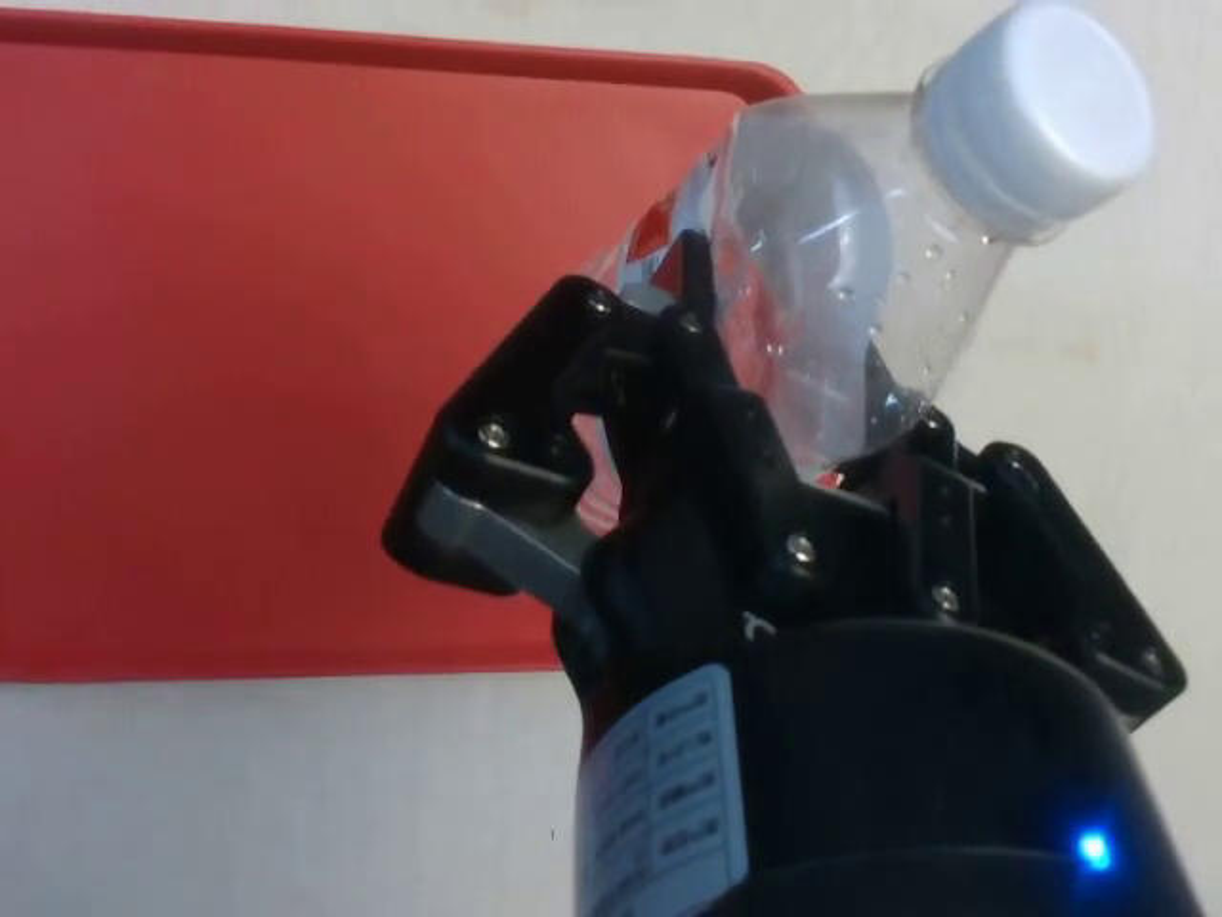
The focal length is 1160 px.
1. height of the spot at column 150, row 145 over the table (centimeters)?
0.0 centimeters
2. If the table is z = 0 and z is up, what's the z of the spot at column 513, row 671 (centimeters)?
1.7 centimeters
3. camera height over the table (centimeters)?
50.4 centimeters
